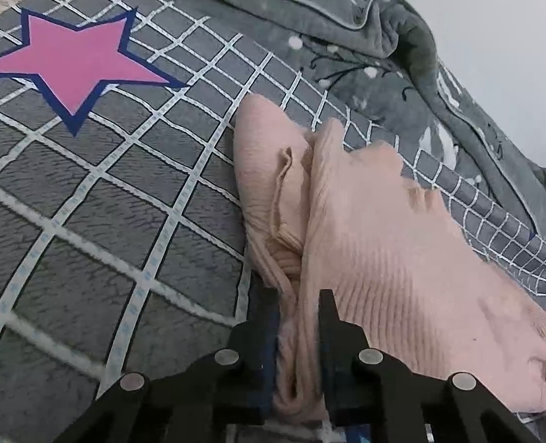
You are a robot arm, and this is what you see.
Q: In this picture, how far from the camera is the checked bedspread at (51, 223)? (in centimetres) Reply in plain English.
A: The distance between the camera and the checked bedspread at (51, 223) comes out to 9.6 cm.
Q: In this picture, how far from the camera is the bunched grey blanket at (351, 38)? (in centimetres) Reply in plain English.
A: The distance between the camera and the bunched grey blanket at (351, 38) comes out to 35.5 cm.
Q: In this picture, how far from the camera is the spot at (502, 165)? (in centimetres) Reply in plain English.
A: The distance between the camera and the spot at (502, 165) comes out to 44.1 cm.
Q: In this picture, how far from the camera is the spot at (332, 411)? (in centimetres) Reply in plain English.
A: The distance between the camera and the spot at (332, 411) comes out to 6.5 cm.
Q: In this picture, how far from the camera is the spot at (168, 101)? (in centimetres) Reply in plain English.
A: The distance between the camera and the spot at (168, 101) comes out to 20.0 cm.
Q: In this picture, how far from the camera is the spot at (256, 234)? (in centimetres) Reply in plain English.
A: The distance between the camera and the spot at (256, 234) comes out to 14.8 cm.
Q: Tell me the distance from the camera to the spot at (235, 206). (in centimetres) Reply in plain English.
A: The depth of the spot at (235, 206) is 17.0 cm.
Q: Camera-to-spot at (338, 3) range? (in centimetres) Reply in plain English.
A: Seen from the camera, the spot at (338, 3) lies at a depth of 35.6 cm.
